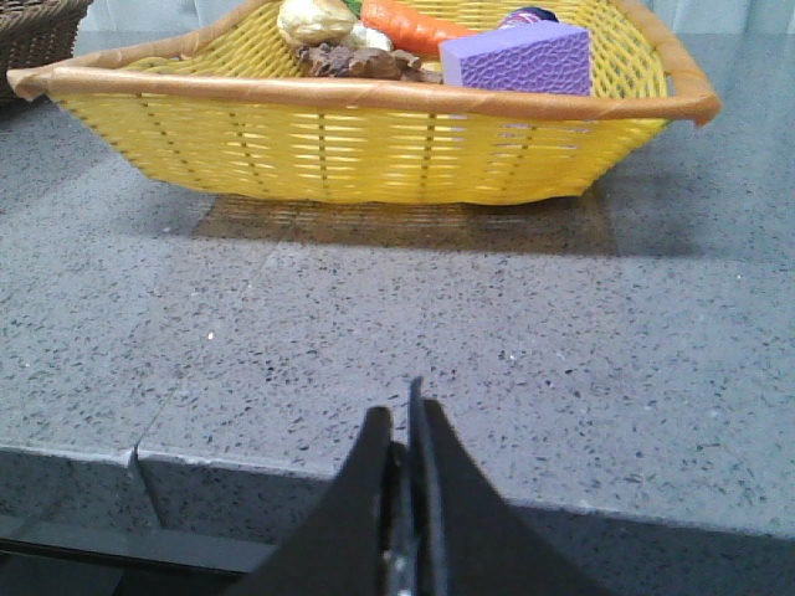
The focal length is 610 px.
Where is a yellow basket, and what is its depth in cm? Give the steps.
Pixel: (373, 149)
Edge pixels: (59, 102), (719, 102)
Span in the image = 719 − 59 = 660 px
True span ≈ 26.8 cm
Distance = focal length × true span / span in the image = 610 × 26.8 / 660 = 24.8 cm
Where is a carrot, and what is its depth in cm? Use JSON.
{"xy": [416, 21], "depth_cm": 52.9}
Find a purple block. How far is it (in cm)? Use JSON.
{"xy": [516, 58], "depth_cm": 28.0}
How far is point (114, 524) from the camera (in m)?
0.210
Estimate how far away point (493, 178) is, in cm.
27.2
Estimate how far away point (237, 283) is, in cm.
27.1
